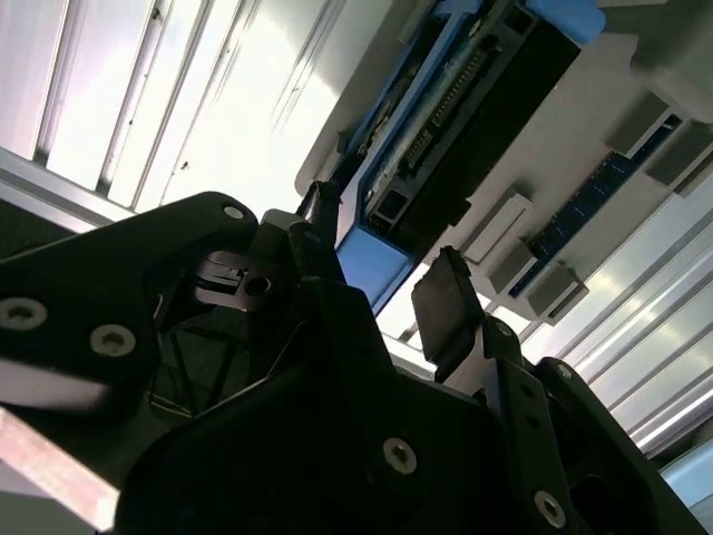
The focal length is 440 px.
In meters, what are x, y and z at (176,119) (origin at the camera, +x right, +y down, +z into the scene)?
(-0.108, -0.088, 0.267)

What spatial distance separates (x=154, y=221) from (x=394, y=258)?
6.8 centimetres

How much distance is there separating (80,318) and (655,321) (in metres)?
0.390

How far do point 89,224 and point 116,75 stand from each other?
0.102 meters

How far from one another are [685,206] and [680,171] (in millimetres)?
57

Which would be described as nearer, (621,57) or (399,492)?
(399,492)

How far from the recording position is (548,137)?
0.261 meters

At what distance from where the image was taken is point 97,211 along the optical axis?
29.6 cm

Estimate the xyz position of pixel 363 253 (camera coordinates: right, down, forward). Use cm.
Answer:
(0.3, -0.3, 13.0)

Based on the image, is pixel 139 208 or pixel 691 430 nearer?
pixel 139 208

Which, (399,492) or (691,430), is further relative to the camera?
(691,430)

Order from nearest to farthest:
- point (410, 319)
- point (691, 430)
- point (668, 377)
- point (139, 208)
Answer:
point (139, 208), point (410, 319), point (668, 377), point (691, 430)

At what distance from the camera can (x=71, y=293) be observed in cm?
6.5

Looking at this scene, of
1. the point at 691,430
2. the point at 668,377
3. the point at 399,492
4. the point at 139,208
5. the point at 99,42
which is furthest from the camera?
the point at 691,430

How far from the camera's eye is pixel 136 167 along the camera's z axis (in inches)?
11.10

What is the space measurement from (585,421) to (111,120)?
28.8 centimetres

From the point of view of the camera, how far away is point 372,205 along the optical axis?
0.128 metres

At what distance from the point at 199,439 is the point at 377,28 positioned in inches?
9.39

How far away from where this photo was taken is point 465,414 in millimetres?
88

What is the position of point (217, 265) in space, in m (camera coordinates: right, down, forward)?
(-0.030, 0.000, 0.098)

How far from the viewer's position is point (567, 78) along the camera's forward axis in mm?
245

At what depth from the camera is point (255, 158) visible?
279 millimetres

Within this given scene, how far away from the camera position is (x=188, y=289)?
9.6cm
